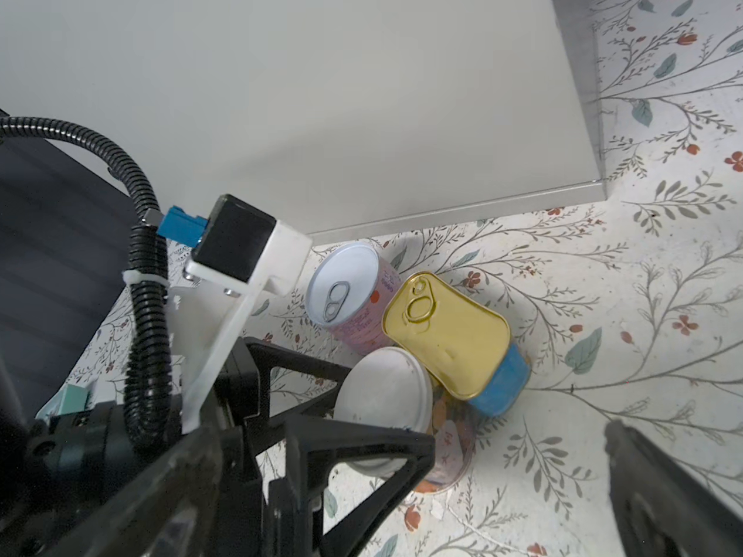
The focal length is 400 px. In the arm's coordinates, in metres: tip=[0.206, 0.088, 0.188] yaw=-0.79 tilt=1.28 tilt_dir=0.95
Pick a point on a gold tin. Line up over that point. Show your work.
Gold tin: pixel (454, 333)
Where the gripper would land: (578, 543)
Offset right in the image ≈ -0.041 m
Offset up in the image ≈ 0.102 m
Image right, in the arm's axes = (cos(yaw), sin(yaw)) = (cos(-0.79), sin(-0.79)) = (0.704, -0.710)
Image up, in the arm's axes = (-sin(yaw), cos(yaw)) = (0.710, 0.704)
Move = offset right * image right + offset up * image up = -0.041 * (0.704, -0.710) + 0.102 * (0.710, 0.704) = (0.044, 0.101) m
New position = tip + move = (0.206, 0.088) + (0.044, 0.101) = (0.250, 0.189) m
Length of the move = sqrt(0.044^2 + 0.101^2) = 0.110 m
Lined up already (within 0.02 m)? 0.110 >= 0.02, so no
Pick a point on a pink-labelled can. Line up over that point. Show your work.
Pink-labelled can: pixel (352, 287)
Where the gripper would land: (578, 543)
Offset right in the image ≈ -0.121 m
Offset up in the image ≈ 0.158 m
Image right, in the arm's axes = (cos(yaw), sin(yaw)) = (cos(-0.79), sin(-0.79)) = (0.704, -0.710)
Image up, in the arm's axes = (-sin(yaw), cos(yaw)) = (0.710, 0.704)
Move = offset right * image right + offset up * image up = -0.121 * (0.704, -0.710) + 0.158 * (0.710, 0.704) = (0.027, 0.197) m
New position = tip + move = (0.206, 0.088) + (0.027, 0.197) = (0.233, 0.285) m
Length of the move = sqrt(0.027^2 + 0.197^2) = 0.199 m
Lined up already (within 0.02 m)? 0.199 >= 0.02, so no
